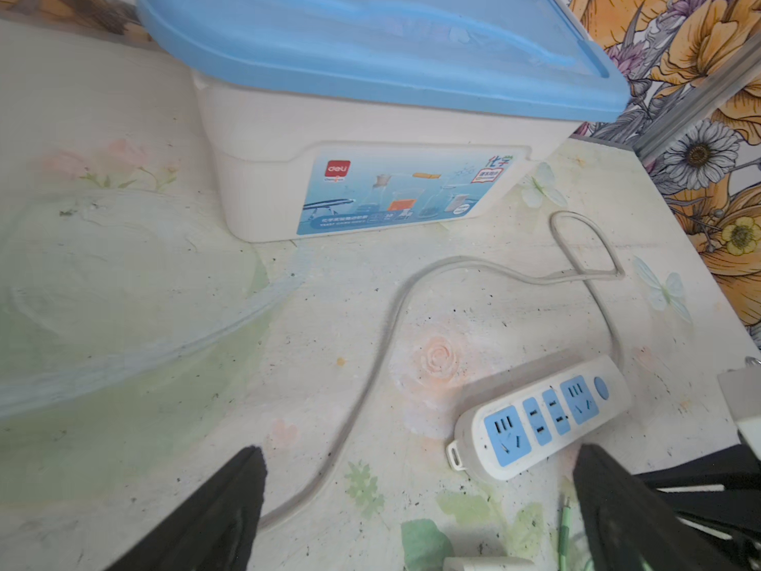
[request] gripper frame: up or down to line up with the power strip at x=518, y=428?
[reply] Down
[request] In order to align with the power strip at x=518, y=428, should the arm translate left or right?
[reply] Right
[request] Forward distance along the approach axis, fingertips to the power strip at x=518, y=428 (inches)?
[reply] 5.1 in
